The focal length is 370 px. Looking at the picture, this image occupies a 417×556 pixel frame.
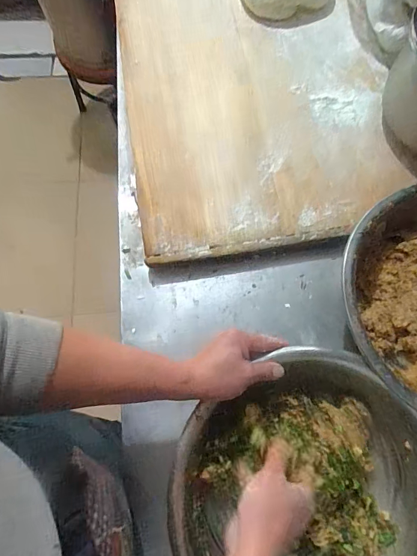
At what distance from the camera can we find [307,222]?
62.7 centimetres

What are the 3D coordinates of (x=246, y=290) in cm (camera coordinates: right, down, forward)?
(6.8, 2.1, 63.3)

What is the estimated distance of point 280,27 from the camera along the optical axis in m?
0.814

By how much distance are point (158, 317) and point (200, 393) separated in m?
0.214

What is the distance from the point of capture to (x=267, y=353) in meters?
0.486

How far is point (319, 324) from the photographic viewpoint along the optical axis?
2.005 ft

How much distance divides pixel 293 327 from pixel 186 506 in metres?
0.306

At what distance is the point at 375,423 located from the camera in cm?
53.9

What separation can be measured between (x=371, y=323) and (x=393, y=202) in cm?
19.4

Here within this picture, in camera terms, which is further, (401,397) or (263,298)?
(263,298)

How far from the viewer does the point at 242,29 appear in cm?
79.0

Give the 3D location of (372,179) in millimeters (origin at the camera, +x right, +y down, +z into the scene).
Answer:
(305, -183, 659)

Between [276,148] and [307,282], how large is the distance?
0.858ft

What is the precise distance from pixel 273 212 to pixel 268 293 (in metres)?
0.141

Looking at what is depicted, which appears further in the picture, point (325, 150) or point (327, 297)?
point (325, 150)

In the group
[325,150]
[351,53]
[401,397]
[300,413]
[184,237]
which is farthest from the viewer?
[351,53]

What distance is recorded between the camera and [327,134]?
2.305ft

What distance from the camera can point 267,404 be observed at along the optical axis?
518mm

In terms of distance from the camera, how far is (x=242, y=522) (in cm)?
35.8

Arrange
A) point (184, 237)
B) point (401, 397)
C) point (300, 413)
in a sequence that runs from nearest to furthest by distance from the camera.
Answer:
point (401, 397) < point (300, 413) < point (184, 237)

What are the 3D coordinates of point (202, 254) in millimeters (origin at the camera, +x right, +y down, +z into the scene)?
(-8, -39, 613)

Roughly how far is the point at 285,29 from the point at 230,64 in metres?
0.173
